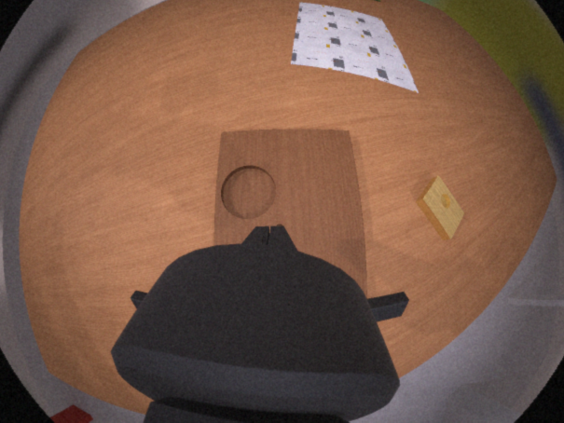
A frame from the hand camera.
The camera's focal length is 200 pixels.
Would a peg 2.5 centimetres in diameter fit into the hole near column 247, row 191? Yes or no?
yes
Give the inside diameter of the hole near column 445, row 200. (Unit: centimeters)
approximately 1.8 centimetres
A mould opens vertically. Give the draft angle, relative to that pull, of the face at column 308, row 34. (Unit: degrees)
approximately 90°
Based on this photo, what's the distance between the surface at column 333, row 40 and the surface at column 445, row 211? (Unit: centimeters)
approximately 32.0 centimetres
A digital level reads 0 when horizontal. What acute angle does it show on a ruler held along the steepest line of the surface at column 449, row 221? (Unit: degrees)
approximately 0°
